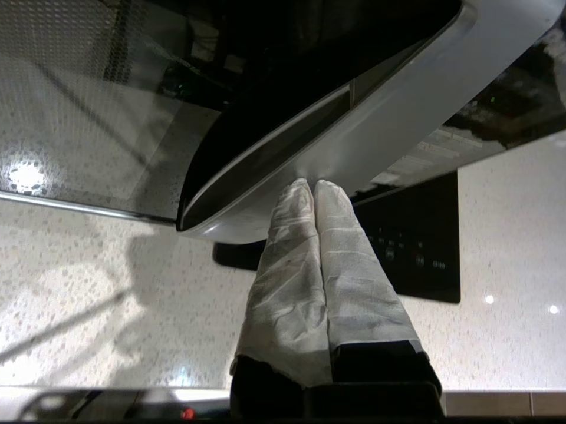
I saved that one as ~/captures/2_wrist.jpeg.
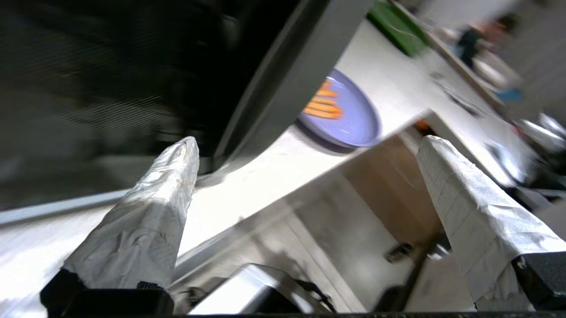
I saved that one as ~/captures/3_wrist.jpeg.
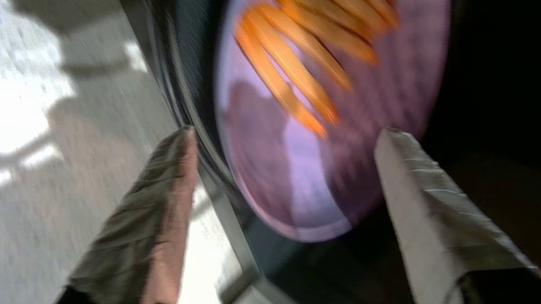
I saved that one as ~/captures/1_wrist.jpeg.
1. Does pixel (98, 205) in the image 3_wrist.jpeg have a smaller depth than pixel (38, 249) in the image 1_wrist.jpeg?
No
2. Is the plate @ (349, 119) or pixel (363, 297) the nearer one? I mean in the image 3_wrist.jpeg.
The plate @ (349, 119)
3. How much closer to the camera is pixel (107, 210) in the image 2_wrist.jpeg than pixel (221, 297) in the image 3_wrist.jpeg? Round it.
52cm
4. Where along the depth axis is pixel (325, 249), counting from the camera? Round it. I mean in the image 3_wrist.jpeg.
134cm
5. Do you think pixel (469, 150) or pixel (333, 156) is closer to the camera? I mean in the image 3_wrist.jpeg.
Pixel (333, 156)
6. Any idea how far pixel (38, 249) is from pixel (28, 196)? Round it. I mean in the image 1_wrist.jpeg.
4cm
